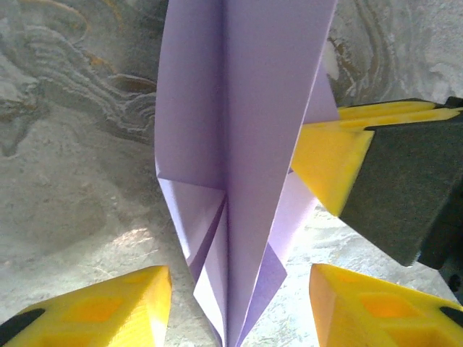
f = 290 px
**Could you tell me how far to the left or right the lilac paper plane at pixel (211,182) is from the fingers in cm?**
left: 1.0 cm

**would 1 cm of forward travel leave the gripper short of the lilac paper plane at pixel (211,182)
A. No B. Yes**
B. Yes

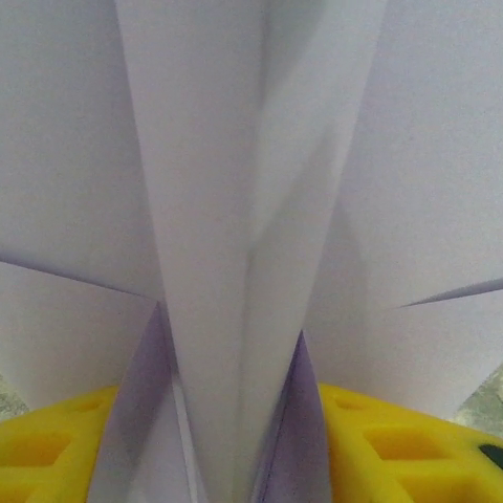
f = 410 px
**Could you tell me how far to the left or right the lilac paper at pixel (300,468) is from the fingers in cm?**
right: 1.6 cm

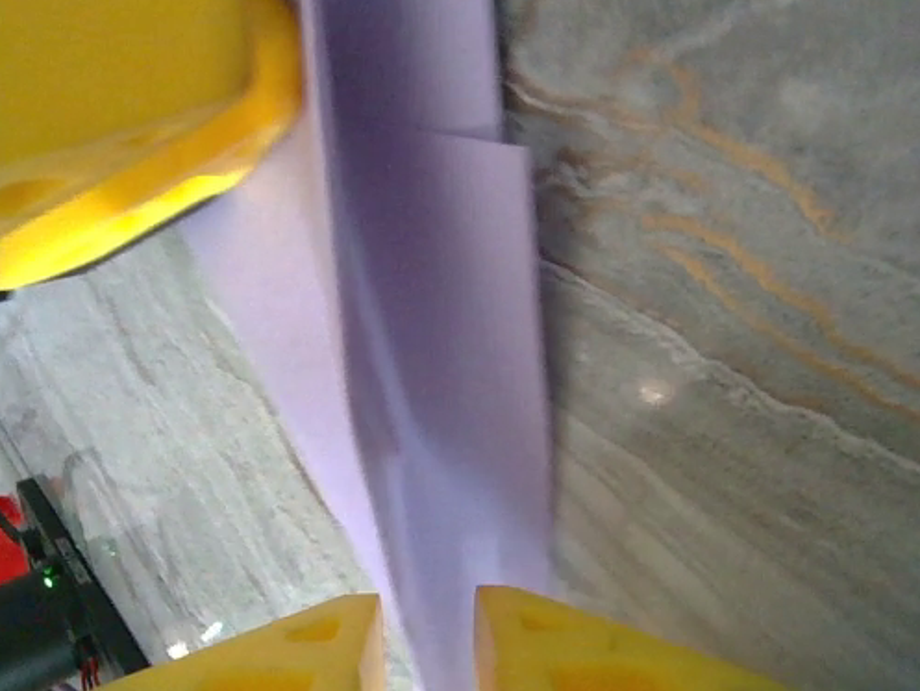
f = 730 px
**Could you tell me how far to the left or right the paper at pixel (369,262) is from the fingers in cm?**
left: 0.9 cm

